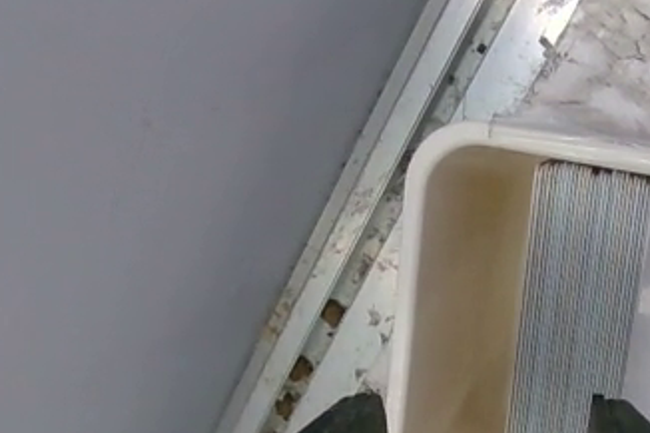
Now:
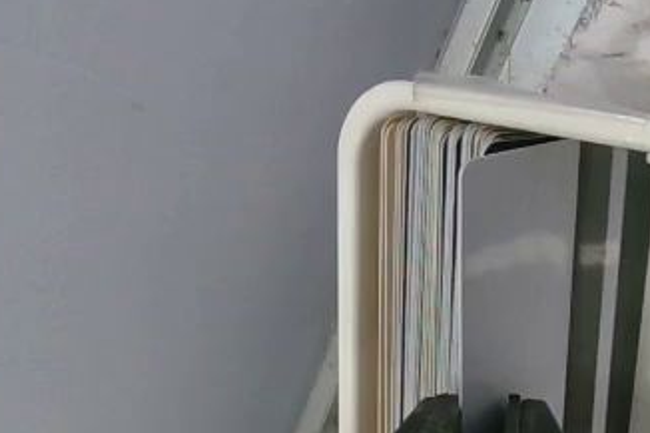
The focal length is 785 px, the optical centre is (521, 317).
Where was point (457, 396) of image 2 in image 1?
moved
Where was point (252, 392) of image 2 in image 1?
[183, 409]
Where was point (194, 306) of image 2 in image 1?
[153, 318]
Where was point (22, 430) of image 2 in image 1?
out of view
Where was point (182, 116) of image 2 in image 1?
[180, 134]
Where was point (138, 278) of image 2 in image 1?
[114, 286]
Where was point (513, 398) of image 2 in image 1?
moved
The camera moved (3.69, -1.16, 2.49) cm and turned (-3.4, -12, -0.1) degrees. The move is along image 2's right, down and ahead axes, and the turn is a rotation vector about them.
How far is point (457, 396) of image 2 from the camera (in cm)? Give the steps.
Match in image 1: it moved, so can't triangulate
Depth ≈ 14.1 cm
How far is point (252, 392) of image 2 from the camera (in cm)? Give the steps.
Match in image 1: (183, 409)
Lens distortion: small
Without the rotation = (183, 409) rotated by (3.4, 12, 0.1) degrees = (365, 357)
Shift in x = 365 - 252 = 113 px
Pixels from centre = 365 - 521 = -156 px
Depth = (focal length * move right - pixels from centre * move ahead) / shift = (785 * 3.69 - (-156) * 2.49) / 113 = (2896.65 - (-388.44)) / 113 = 3285.09 / 113 = 29.1 cm
